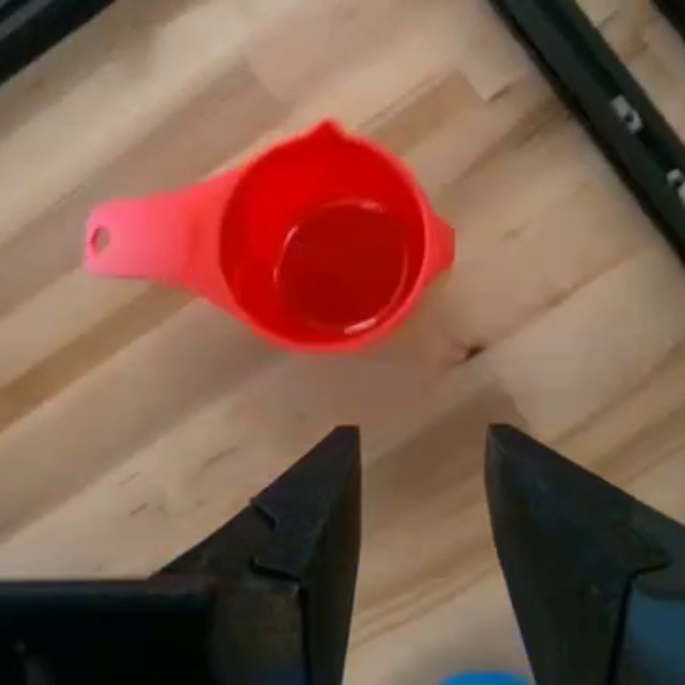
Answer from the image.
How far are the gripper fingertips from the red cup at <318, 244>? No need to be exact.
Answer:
~18 cm
